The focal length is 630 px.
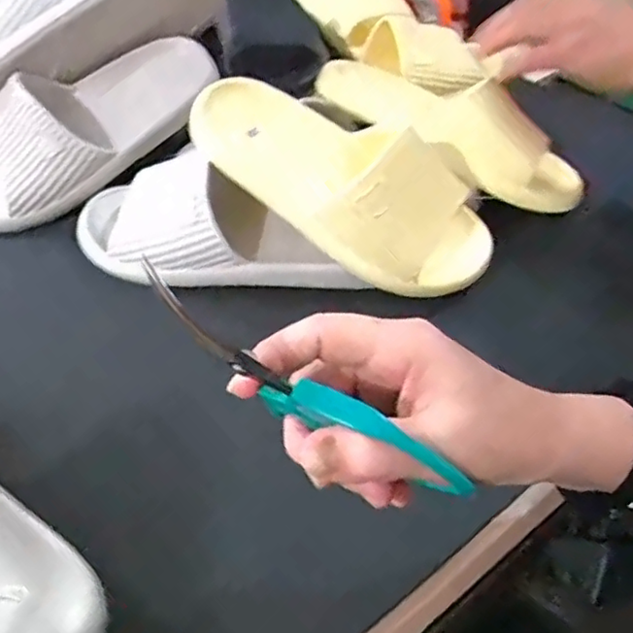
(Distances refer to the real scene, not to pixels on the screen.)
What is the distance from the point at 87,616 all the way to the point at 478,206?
1.282ft

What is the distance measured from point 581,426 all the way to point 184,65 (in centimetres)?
48.8

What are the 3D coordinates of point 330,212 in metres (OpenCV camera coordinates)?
(0.010, -0.076, 0.459)

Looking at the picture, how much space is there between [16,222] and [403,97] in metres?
0.359

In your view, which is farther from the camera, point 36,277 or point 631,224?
point 36,277

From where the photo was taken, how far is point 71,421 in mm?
634

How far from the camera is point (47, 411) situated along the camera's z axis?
627 mm

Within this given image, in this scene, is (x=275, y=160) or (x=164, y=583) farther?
(x=164, y=583)

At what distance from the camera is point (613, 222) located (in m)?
0.530

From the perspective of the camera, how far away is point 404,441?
226mm

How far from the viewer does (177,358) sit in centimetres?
64.2

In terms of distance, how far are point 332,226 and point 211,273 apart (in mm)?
105

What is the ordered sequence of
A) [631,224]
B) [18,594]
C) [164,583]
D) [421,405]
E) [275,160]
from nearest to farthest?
[421,405] < [18,594] < [275,160] < [631,224] < [164,583]

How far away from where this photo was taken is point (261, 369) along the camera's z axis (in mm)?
234

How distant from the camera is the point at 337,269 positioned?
485 millimetres

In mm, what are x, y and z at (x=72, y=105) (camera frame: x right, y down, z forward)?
(-223, -193, 578)

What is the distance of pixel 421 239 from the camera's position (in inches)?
18.58

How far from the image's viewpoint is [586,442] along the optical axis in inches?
10.90

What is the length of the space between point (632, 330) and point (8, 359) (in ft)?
1.881

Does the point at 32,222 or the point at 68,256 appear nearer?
the point at 32,222

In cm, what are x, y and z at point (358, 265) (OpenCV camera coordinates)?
(3.1, -3.8, 46.5)

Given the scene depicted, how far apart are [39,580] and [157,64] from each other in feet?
1.495

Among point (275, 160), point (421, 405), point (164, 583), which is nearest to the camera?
point (421, 405)
